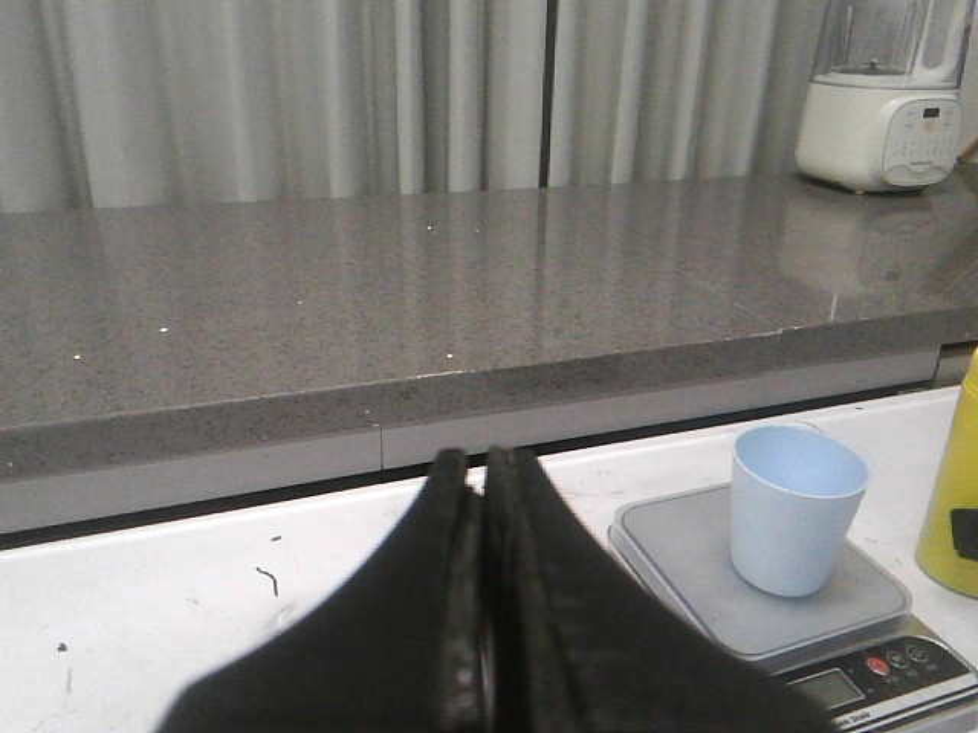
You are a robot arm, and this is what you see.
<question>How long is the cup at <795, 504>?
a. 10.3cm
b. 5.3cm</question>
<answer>a</answer>
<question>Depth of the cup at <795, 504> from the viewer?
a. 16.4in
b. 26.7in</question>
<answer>a</answer>
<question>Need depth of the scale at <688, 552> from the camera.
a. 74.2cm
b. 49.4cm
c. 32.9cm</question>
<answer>b</answer>
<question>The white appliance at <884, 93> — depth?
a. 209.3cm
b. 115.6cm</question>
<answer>b</answer>
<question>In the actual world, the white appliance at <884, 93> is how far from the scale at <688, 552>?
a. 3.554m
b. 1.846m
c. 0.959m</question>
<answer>c</answer>
